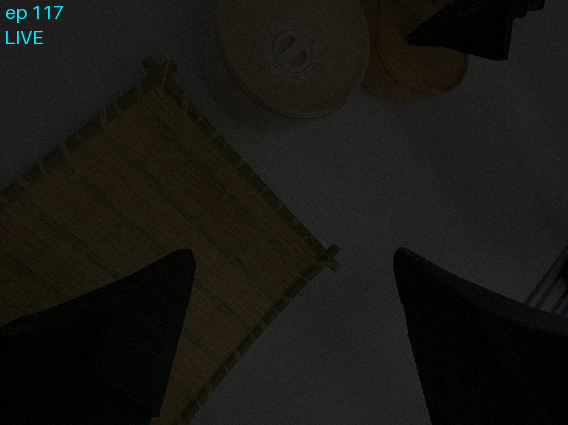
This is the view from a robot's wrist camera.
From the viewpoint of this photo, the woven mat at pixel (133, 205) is 26.0 centimeters away.
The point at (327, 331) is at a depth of 33.4 centimeters.
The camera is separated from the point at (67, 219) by 24.3 centimeters.
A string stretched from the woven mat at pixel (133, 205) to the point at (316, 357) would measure 21.5 centimeters.
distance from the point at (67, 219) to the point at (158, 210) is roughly 6.1 centimeters
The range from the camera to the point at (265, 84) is 23.2 centimeters.
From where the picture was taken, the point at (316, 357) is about 33.0 centimeters away.
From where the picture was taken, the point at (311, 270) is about 30.4 centimeters away.
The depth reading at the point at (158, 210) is 26.8 centimeters.
